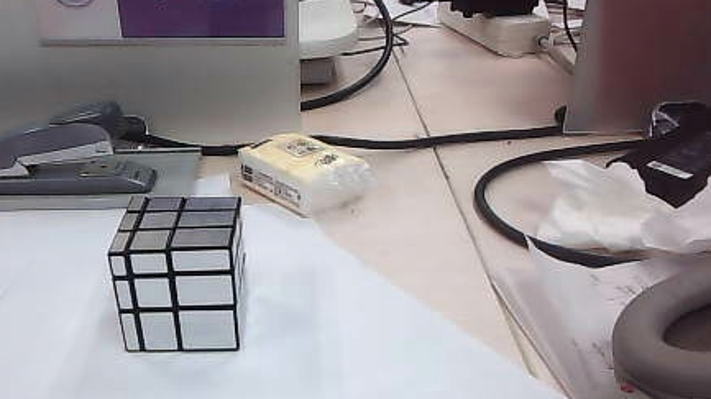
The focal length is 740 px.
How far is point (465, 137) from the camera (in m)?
0.583
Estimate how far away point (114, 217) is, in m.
0.493
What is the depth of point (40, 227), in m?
0.485
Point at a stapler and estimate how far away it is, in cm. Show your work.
Location: (64, 156)
Opposite edges: (53, 117), (56, 194)
Span in pixels = sqrt((56 - 53)**2 + (194 - 117)**2) = 77 px
Physical span ~ 5.2 cm
Depth = focal length * physical span / span in pixels = 740 * 5.2 / 77 = 50.0 cm
